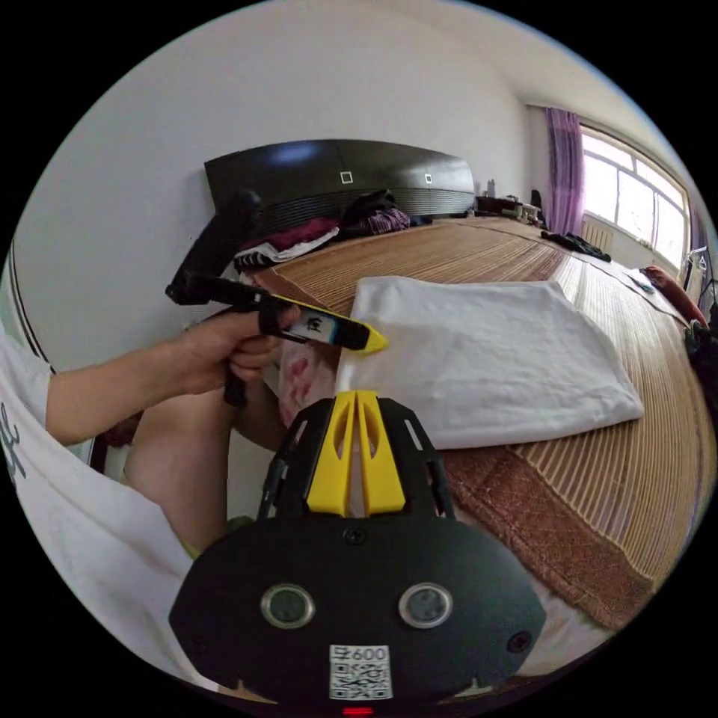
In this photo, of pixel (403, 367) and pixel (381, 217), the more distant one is pixel (381, 217).
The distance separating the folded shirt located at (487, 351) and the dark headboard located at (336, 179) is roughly 201.1 centimeters.
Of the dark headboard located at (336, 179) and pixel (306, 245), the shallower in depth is pixel (306, 245).
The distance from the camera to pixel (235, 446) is 126.4 centimeters.
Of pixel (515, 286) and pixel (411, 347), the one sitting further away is pixel (515, 286).
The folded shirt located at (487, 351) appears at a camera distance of 32.8 centimeters.
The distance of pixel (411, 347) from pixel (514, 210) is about 367.9 centimeters.
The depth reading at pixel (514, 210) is 209.4 centimeters.
